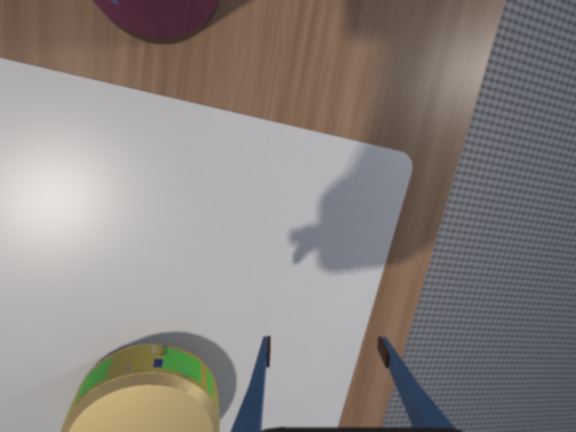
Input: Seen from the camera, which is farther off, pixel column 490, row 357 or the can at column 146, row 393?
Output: Pixel column 490, row 357.
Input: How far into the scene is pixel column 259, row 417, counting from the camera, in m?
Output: ~0.114 m.
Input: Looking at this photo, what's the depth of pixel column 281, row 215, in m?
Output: ~0.221 m.
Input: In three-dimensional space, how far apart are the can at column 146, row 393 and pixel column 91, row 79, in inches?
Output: ~6.5 in.
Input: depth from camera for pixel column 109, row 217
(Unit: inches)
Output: ~7.8 in.
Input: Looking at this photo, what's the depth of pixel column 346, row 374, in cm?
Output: ~26.6 cm.
